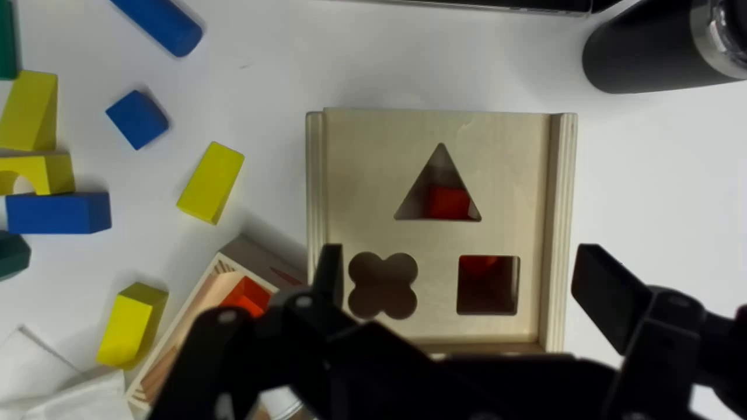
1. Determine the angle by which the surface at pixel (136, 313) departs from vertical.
around 89°
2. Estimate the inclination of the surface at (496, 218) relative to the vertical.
around 88°
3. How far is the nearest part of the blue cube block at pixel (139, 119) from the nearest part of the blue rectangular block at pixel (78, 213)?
around 4.7 cm
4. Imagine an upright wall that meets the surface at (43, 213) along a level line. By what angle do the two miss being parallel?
around 89°
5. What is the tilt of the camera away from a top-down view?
around 9°
